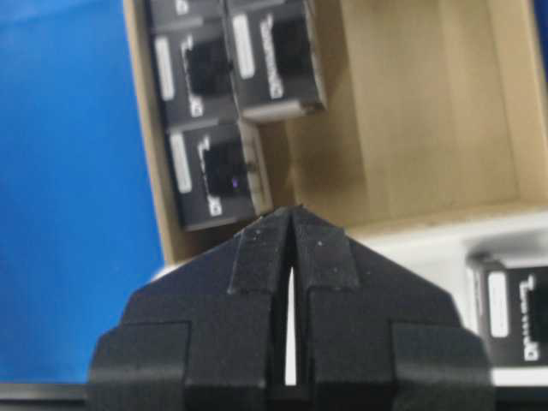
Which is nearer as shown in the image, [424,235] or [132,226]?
[424,235]

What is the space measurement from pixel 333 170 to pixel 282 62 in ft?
0.280

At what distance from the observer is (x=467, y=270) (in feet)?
1.146

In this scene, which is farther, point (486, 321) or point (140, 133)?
point (140, 133)

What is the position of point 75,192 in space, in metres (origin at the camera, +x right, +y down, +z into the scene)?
(-0.143, -0.015, 0.408)

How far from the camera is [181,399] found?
7.9 cm

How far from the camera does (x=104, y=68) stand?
15.76 inches

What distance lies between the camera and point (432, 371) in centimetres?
7.8

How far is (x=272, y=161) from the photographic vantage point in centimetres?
38.1

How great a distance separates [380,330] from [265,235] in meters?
0.050

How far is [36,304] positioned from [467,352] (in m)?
0.400

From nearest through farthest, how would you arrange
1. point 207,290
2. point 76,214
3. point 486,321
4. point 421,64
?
point 207,290, point 486,321, point 421,64, point 76,214

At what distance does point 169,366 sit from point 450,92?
32.4cm

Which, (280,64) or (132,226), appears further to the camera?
(132,226)

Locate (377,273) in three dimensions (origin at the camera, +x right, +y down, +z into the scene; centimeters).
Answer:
(1.9, 1.1, 9.9)

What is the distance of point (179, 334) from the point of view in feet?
0.262

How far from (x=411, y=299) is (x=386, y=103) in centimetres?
29.7

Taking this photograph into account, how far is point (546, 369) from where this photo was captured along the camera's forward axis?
0.310 m

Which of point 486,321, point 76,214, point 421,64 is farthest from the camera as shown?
point 76,214

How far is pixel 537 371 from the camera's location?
12.20 inches

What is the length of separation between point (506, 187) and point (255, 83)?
172 millimetres

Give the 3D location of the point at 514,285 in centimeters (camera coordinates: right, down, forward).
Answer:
(13.3, 4.0, 30.4)

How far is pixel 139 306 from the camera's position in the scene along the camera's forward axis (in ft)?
0.279
